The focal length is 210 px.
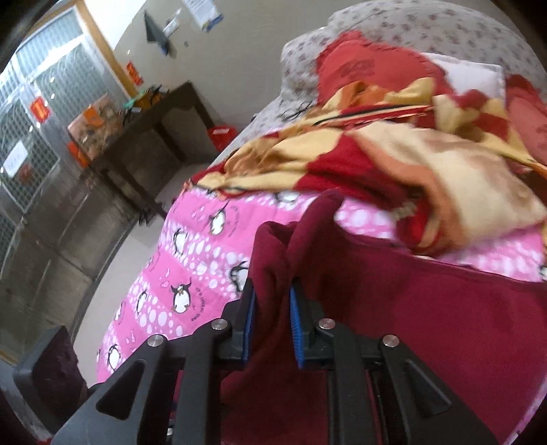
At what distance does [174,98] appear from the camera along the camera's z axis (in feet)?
4.00

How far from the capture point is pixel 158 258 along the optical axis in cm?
39.9

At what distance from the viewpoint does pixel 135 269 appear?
1.41 meters

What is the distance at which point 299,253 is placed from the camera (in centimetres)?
11.9

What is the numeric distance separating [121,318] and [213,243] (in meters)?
0.28

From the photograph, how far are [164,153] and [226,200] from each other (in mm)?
2235

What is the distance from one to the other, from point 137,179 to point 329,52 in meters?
2.17

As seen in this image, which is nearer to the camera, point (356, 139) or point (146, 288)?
point (356, 139)

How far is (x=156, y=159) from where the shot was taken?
6.564 ft

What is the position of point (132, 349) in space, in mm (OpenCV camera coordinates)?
(-248, 209, 264)

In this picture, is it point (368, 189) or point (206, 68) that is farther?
point (206, 68)

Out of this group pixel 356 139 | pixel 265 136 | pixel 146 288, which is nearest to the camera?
pixel 356 139

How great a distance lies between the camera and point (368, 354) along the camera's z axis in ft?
0.20

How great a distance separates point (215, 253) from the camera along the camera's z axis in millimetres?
300

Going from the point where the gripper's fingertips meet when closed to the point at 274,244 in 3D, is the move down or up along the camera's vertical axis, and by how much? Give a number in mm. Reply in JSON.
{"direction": "up", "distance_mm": 28}

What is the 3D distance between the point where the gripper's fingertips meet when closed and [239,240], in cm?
16.2

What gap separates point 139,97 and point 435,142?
6.060 feet

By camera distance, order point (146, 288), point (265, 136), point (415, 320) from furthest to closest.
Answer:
point (265, 136) → point (146, 288) → point (415, 320)

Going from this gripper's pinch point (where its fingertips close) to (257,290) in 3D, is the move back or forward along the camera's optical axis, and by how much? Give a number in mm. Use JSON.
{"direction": "back", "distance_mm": 22}

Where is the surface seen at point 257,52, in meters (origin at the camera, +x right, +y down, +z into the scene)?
(-0.094, -1.008, 0.878)

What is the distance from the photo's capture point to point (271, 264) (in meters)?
0.11

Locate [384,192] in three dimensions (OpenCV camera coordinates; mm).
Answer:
(118, -40, 201)

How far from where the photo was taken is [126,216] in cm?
189.2

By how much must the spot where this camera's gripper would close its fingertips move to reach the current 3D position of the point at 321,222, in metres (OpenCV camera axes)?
(0.028, -0.041, 0.001)

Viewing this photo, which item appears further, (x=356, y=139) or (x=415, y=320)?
(x=356, y=139)

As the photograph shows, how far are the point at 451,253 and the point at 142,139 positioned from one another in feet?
8.16

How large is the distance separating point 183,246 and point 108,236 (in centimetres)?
211.2
